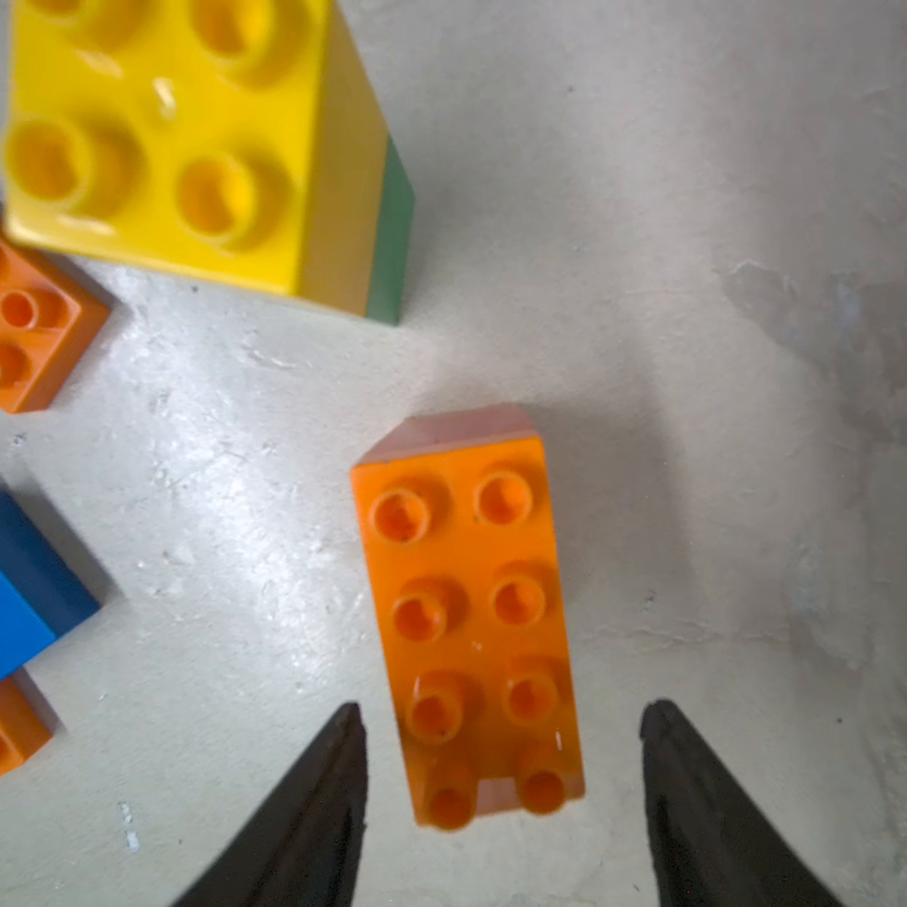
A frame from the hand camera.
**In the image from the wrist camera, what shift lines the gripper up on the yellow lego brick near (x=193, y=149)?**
Left: 0.035 m, then up: 0.090 m

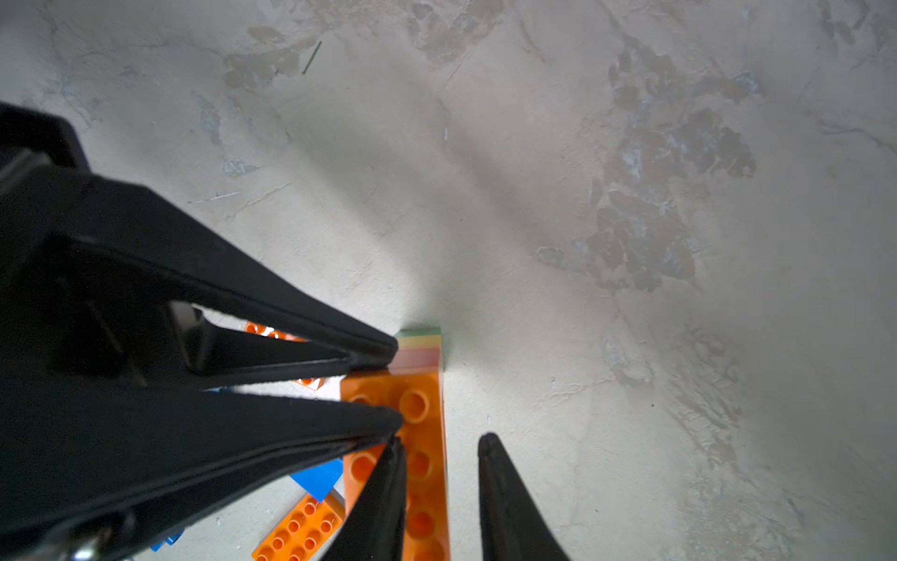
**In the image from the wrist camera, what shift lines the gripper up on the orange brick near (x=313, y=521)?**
Left: 0.095 m, then down: 0.160 m

